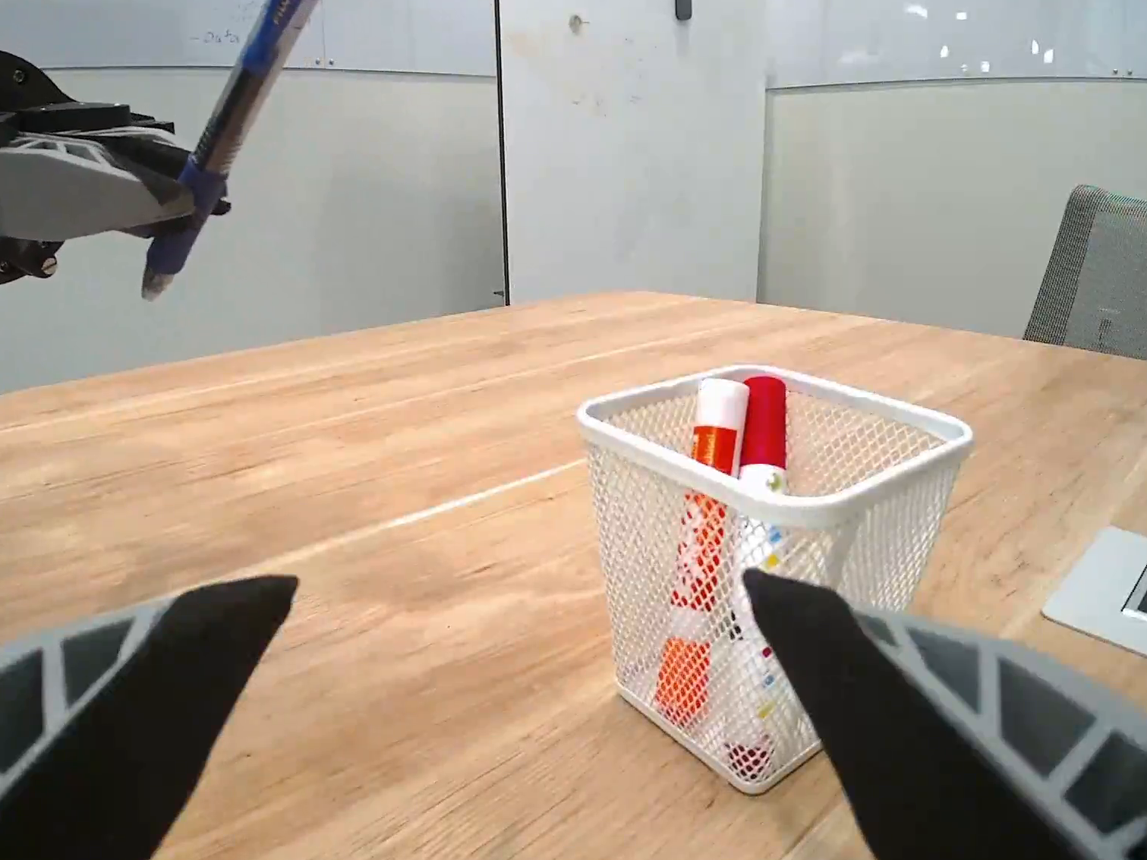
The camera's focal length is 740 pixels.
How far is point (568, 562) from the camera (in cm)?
36.2
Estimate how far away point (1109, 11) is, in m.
1.843
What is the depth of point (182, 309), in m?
1.913
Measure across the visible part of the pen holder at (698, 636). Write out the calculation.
Actual span ≈ 13.7 cm
Opposite edges: (660, 726), (795, 373)
Span in the image = √((795 − 660)² + (726 − 373)²) = 378 px
